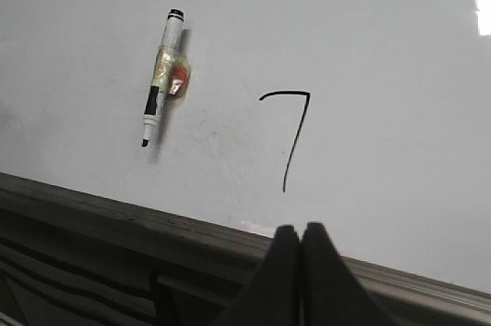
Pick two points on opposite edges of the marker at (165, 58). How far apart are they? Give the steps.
Actual size ≈ 13.5 cm
Endpoints: (145, 146), (177, 10)
Size in the image = √((177 − 145)² + (146 − 10)²) = 140 px
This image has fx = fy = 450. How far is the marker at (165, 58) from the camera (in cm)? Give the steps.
Depth = focal length × actual size ÷ size in the image = 450 × 13.5 ÷ 140 = 43.4 cm
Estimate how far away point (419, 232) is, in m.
0.301
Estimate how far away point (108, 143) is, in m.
0.474
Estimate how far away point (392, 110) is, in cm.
33.2
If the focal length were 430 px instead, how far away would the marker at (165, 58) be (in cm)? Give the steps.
Depth = focal length × actual size ÷ size in the image = 430 × 13.5 ÷ 140 = 41.5 cm
